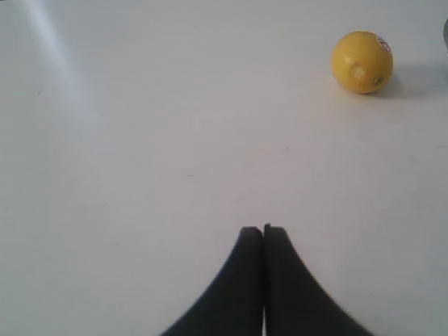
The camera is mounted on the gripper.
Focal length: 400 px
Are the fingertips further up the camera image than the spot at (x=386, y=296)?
yes
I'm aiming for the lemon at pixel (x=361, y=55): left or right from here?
right
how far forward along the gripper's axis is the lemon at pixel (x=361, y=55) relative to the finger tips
271 mm
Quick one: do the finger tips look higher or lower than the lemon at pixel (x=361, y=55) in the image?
lower
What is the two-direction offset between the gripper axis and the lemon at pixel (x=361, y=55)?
93 mm to the right / 25 mm up
